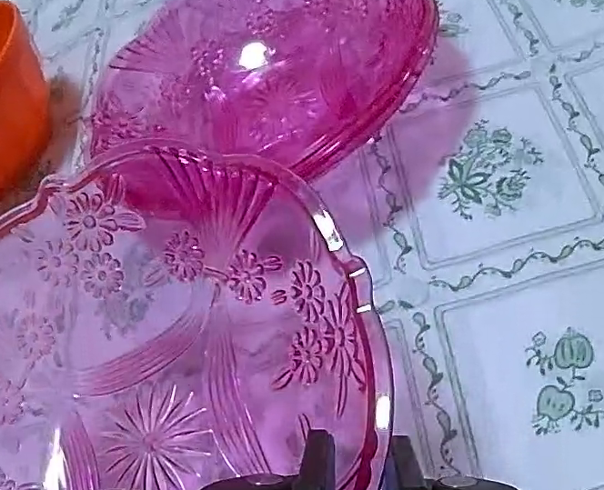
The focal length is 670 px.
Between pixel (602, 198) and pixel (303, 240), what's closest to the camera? pixel (303, 240)
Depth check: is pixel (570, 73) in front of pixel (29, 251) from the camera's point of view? no
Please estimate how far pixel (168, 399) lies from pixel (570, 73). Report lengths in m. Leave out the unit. 0.229
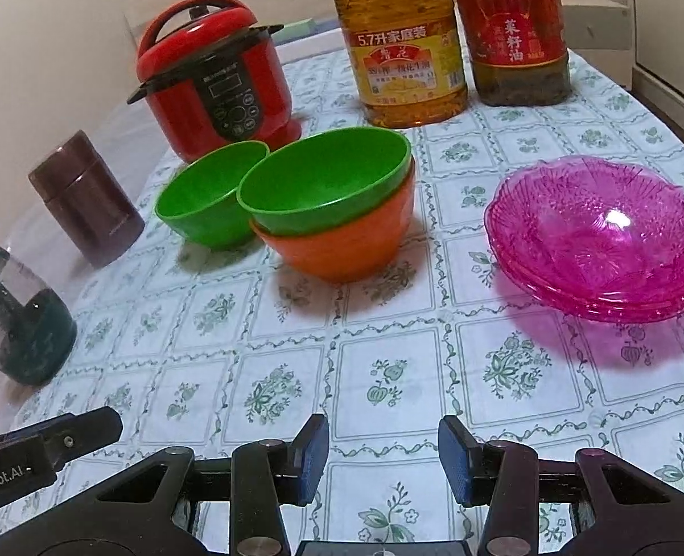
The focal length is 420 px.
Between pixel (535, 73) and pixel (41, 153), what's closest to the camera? pixel (535, 73)
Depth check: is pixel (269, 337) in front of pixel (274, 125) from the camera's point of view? yes
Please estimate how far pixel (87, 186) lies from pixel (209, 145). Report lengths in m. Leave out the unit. 0.191
